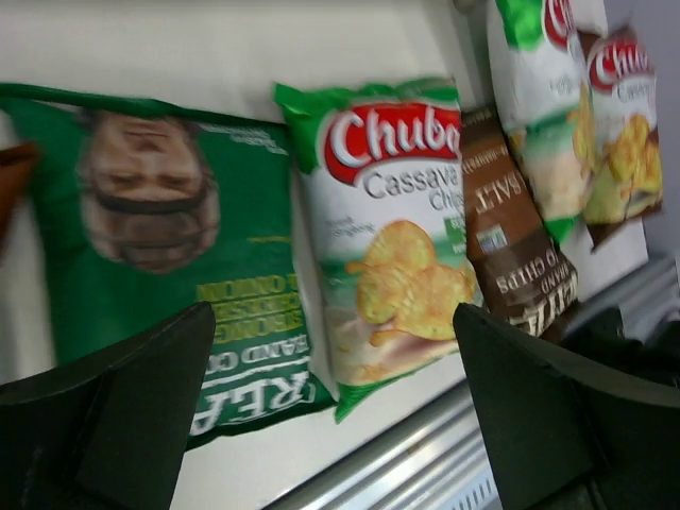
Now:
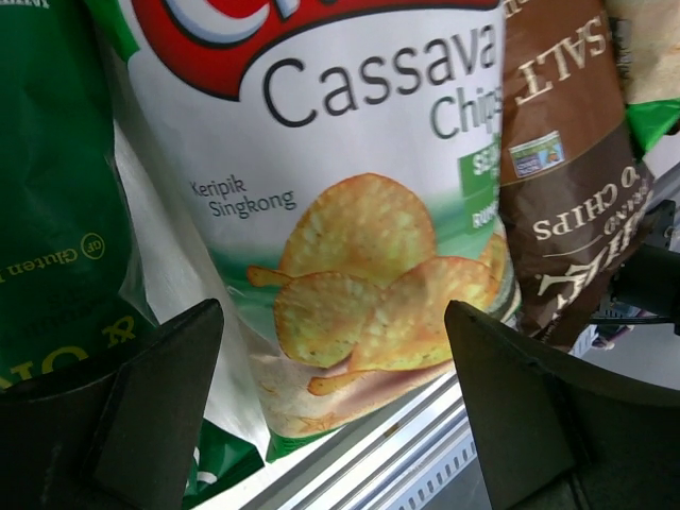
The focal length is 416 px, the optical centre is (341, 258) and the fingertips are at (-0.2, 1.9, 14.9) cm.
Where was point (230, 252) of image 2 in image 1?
[339, 256]
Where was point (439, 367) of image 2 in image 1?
[444, 343]
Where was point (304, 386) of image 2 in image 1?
[368, 339]
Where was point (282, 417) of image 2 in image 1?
[350, 368]
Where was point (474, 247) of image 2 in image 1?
[455, 262]
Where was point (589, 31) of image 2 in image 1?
[511, 182]
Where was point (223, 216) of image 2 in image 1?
[340, 236]
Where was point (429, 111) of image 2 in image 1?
[430, 198]
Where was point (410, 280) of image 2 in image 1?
[424, 275]
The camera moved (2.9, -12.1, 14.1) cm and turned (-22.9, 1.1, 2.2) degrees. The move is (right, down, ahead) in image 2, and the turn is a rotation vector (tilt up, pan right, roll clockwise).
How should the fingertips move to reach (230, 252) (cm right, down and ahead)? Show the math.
Match in image 1: (339, 256)
Lens distortion: small
With the camera's turn undone = (339, 256) rotated by (22.9, -1.1, -2.2) degrees = (327, 80)
Disparity in y = 80 - 252 = -172 px
Pixels from centre = 80 - 258 = -178 px
Depth = (focal length × move down - pixels from centre × move ahead) / disparity = (416 × (-12.1) - (-178) × 14.1) / (-172) = (-5033.6 - (-2509.8)) / (-172) = -2523.8 / (-172) = 14.7 cm
Right of the camera = (x - centre x) × depth / focal length = (230 - 341) × 14.7 / 416 = -3.9 cm
Down from the camera = (y - centre y) × depth / focal length = (252 - 258) × 14.7 / 416 = -0.2 cm
Offset = (right, down, depth) - fingertips = (-3.9, -0.2, 14.7) - (-0.2, 1.9, 14.9) = (-3.7, -2.1, -0.2) cm
Between the fingers? maybe
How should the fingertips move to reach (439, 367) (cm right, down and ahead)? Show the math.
Match in image 1: (444, 343)
Lens distortion: small
With the camera's turn undone = (444, 343) rotated by (22.9, -1.1, -2.2) degrees = (436, 171)
Disparity in y = 171 - 367 = -196 px
Pixels from centre = 171 - 258 = -87 px
Depth = (focal length × move down - pixels from centre × move ahead) / disparity = (416 × (-12.1) - (-87) × 14.1) / (-196) = (-5033.6 - (-1226.7)) / (-196) = -3806.9 / (-196) = 19.4 cm
Right of the camera = (x - centre x) × depth / focal length = (439 - 341) × 19.4 / 416 = 4.6 cm
Down from the camera = (y - centre y) × depth / focal length = (367 - 258) × 19.4 / 416 = 5.1 cm
Offset = (right, down, depth) - fingertips = (4.6, 5.1, 19.4) - (-0.2, 1.9, 14.9) = (4.8, 3.2, 4.5) cm
Between the fingers? no
